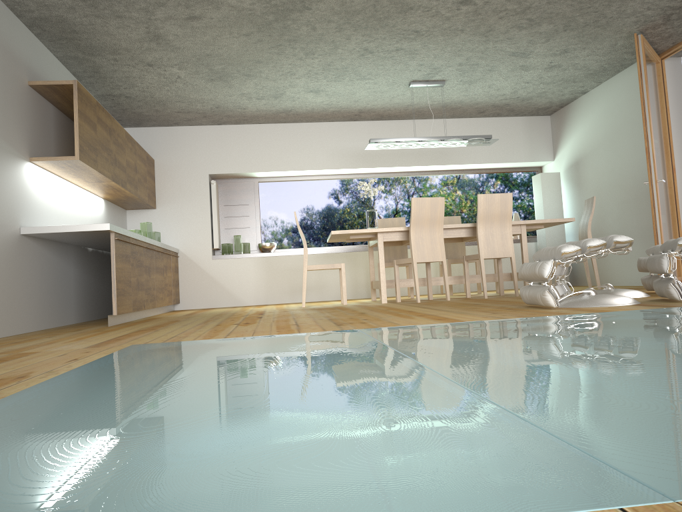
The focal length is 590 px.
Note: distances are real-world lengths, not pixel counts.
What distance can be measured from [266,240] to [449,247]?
8.43 ft

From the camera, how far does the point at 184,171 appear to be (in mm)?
7884

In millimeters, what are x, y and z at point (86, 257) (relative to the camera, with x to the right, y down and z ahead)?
(-2590, 197, 6001)

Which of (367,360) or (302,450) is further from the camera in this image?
(367,360)

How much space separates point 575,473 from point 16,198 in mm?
4642

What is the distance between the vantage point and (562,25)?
5.37 meters

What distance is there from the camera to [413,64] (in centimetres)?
614

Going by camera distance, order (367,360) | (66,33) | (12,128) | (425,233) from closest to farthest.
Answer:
(367,360) < (12,128) < (66,33) < (425,233)

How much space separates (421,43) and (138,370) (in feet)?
14.9

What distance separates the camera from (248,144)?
8.01m

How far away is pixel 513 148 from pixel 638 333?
21.8ft

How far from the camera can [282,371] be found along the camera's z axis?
170 cm

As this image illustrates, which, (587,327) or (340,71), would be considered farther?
(340,71)

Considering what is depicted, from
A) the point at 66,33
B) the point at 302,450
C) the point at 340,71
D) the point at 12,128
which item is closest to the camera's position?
the point at 302,450

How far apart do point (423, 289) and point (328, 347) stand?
19.6 feet

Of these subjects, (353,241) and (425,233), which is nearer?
(425,233)

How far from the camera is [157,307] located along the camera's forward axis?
6.63 m

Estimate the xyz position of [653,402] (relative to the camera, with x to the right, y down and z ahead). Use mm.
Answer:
(555, 291, 1049)

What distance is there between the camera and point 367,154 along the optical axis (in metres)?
8.18

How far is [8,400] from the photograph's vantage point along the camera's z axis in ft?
4.84

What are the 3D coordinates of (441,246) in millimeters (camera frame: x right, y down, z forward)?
(993, 80, 5846)

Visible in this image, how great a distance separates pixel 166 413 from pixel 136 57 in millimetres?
5044

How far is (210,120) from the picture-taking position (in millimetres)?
7733
